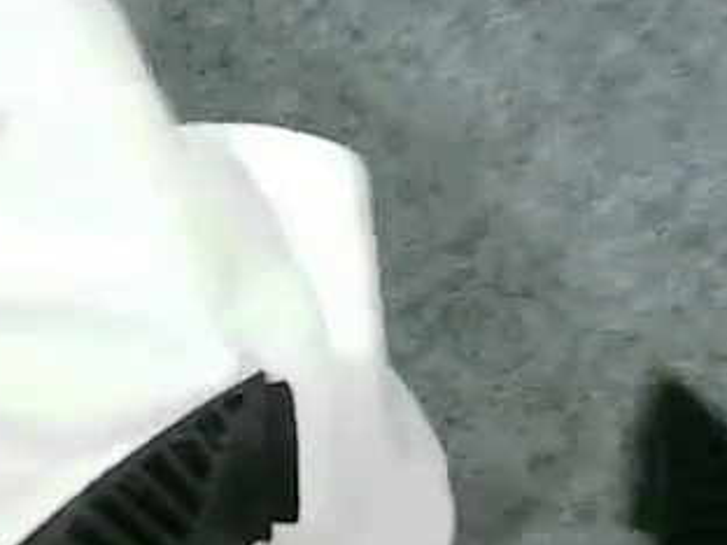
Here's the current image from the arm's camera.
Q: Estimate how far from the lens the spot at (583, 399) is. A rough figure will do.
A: 0.18 m from the camera.
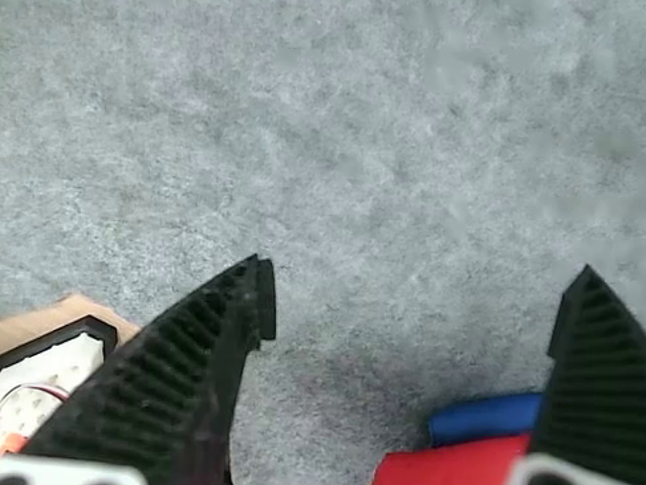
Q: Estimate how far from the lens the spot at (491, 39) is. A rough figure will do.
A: 0.20 m from the camera.
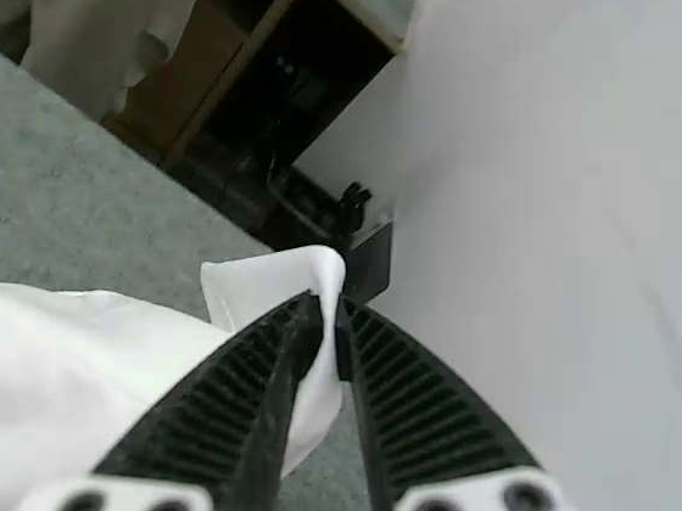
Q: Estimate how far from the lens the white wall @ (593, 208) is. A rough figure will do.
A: 0.87 m from the camera.
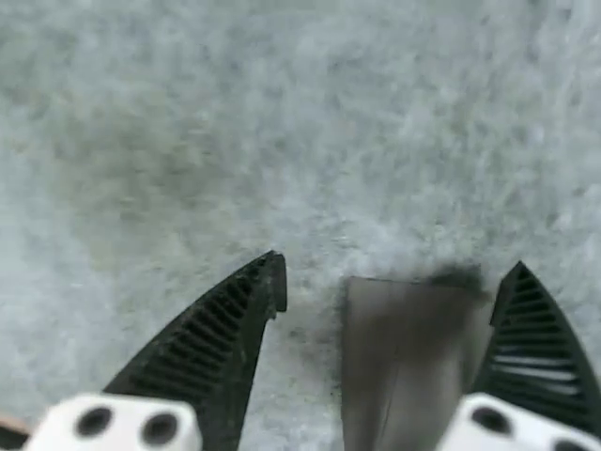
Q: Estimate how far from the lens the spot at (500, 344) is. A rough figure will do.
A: 0.09 m from the camera.
